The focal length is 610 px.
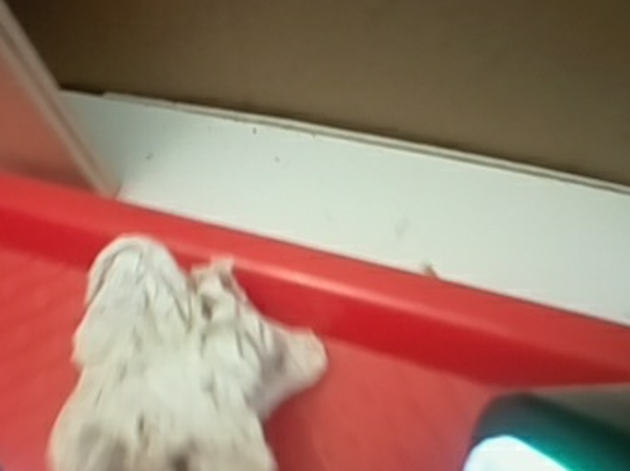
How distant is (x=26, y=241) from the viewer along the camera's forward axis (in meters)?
0.168

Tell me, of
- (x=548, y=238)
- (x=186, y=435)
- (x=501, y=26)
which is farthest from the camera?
(x=548, y=238)

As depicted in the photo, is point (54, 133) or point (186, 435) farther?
point (54, 133)

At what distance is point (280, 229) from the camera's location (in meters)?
0.177

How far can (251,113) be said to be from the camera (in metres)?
0.195

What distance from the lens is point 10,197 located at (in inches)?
6.35

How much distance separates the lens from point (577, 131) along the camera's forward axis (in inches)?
6.57

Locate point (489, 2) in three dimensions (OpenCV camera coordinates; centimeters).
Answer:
(3.9, -5.2, 13.9)

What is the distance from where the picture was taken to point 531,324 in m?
0.142

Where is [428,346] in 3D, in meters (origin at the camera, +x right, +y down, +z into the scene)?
(0.028, 0.027, 0.150)

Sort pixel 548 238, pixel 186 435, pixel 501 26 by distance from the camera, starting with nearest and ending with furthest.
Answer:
pixel 186 435 → pixel 501 26 → pixel 548 238

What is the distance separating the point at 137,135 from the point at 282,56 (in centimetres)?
5.6

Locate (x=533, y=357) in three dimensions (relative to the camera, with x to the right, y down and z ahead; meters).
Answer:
(0.050, 0.028, 0.142)

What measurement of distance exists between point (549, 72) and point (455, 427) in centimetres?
8.9

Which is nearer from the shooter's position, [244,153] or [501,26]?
[501,26]

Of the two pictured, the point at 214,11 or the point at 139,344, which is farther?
the point at 214,11

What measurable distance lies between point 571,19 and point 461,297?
6.6 centimetres

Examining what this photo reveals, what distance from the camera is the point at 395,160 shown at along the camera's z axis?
0.186 meters

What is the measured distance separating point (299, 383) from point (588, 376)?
0.066m

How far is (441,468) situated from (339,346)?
38mm

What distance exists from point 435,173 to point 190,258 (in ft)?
0.255

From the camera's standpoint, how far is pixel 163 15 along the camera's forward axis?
0.166 metres

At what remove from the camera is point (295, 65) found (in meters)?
0.171
